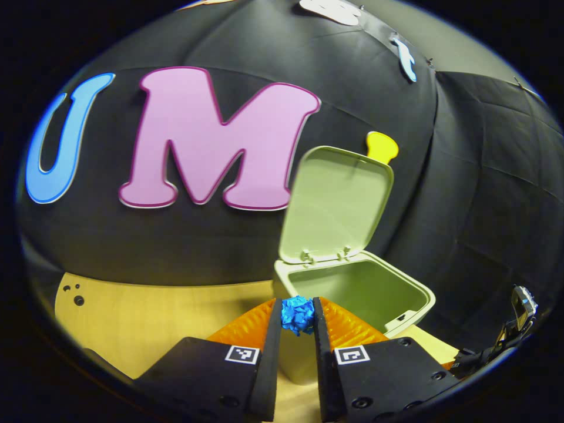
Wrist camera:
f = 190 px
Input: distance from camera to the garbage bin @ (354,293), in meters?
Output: 0.342 m
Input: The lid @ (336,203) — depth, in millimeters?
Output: 272 mm
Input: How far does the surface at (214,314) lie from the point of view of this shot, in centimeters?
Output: 42.1 cm
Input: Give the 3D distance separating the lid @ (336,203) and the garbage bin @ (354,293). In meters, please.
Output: 0.233 m
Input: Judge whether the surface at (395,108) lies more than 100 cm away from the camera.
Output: No
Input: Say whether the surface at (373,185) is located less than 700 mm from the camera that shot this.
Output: Yes
